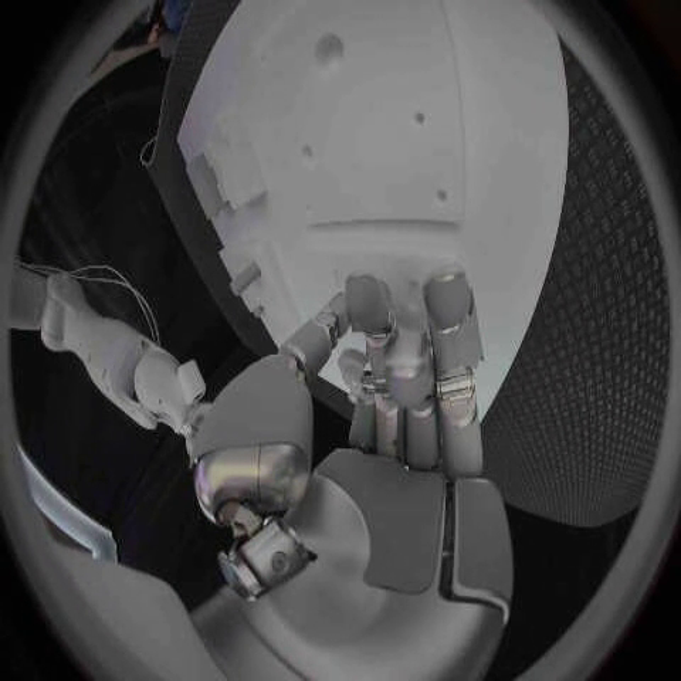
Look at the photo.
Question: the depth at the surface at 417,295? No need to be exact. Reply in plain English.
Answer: Depth: 0.12 m.

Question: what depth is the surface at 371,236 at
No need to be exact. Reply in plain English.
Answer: Roughly 0.12 m from the viewpoint.

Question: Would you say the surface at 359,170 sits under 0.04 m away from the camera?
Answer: No.

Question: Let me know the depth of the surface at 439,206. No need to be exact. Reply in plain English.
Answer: 0.08 m.

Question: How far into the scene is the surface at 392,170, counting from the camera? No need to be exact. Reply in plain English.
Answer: I'd estimate 0.08 m.

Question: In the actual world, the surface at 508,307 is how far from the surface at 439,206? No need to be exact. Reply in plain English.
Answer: Around 0.07 m.

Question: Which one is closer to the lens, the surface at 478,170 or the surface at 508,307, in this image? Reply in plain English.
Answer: Closer: the surface at 478,170

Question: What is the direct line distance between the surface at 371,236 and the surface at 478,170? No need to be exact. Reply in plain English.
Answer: I'd say 0.07 m.

